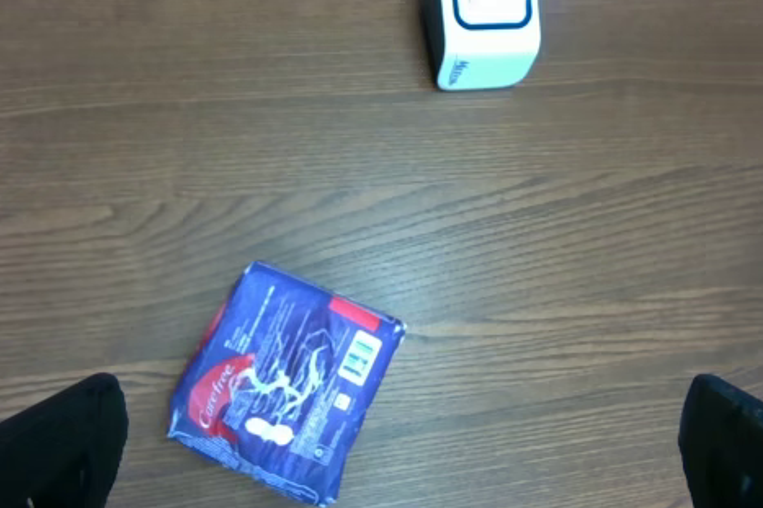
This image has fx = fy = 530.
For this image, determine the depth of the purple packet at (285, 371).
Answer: 13.5in.
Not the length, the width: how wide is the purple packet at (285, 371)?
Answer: 4.6in.
